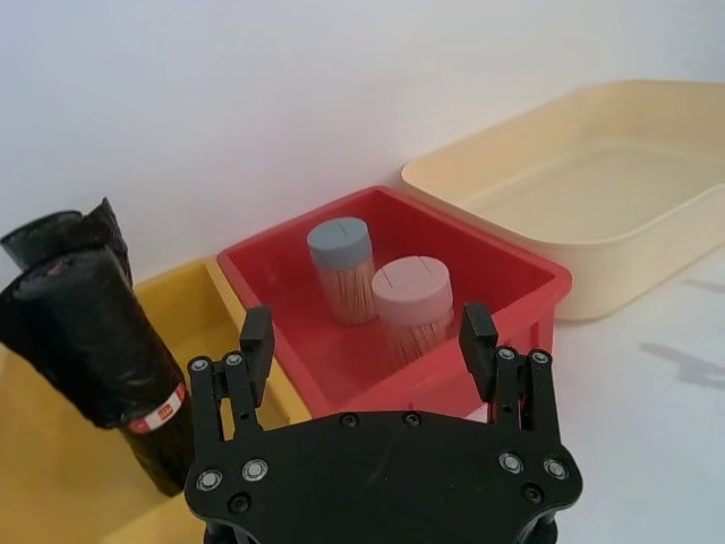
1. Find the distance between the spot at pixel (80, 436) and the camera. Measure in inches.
13.6 in
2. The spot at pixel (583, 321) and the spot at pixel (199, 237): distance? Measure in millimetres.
346 mm
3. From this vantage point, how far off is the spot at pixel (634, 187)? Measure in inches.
20.2 in
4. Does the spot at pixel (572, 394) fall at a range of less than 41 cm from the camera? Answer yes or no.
yes
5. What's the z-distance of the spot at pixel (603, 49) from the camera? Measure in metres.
0.572 m
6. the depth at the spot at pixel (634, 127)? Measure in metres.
0.561 m
